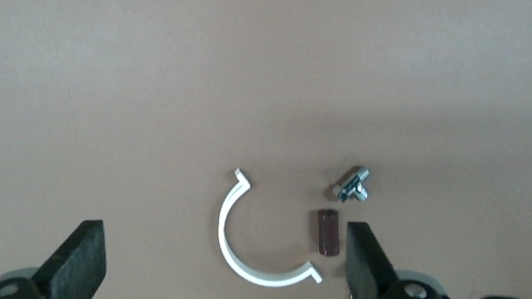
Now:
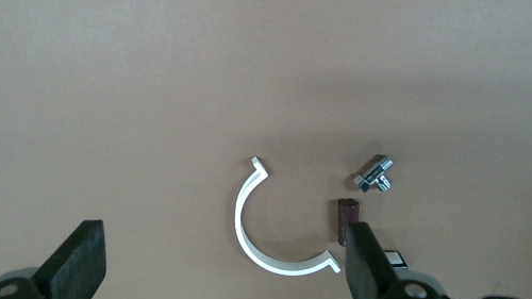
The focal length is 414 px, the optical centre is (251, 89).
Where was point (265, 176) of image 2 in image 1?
[248, 187]
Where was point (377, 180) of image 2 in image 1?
[355, 190]
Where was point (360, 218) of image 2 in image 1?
[339, 228]
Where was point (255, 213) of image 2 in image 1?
[238, 224]
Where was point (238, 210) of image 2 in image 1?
[222, 221]
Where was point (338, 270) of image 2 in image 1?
[320, 280]
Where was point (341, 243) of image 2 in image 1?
[322, 252]
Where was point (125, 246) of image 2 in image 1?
[109, 260]
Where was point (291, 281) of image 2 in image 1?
[273, 292]
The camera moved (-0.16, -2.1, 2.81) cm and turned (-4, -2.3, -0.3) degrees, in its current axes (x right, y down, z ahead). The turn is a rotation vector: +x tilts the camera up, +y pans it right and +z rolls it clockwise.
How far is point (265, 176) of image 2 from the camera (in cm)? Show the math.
Match in image 1: (248, 187)
Lens distortion: small
With the camera's turn undone = (248, 187) rotated by (4, 2.3, 0.3) degrees = (264, 157)
Shift in y = 157 - 176 = -19 px
Pixels from centre = 157 - 89 = 68 px
Depth = (focal length * move down - pixels from centre * move ahead) / shift = (414 * (-2.1) - 68 * 2.81) / (-19) = (-869.4 - 191.08) / (-19) = -1060.48 / (-19) = 55.8 cm
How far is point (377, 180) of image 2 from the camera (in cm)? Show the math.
Match in image 1: (355, 190)
Lens distortion: small
With the camera's turn undone = (355, 190) rotated by (4, 2.3, 0.3) degrees = (371, 161)
Shift in y = 161 - 180 = -19 px
Pixels from centre = 161 - 89 = 72 px
Depth = (focal length * move down - pixels from centre * move ahead) / shift = (414 * (-2.1) - 72 * 2.81) / (-19) = (-869.4 - 202.32) / (-19) = -1071.72 / (-19) = 56.4 cm
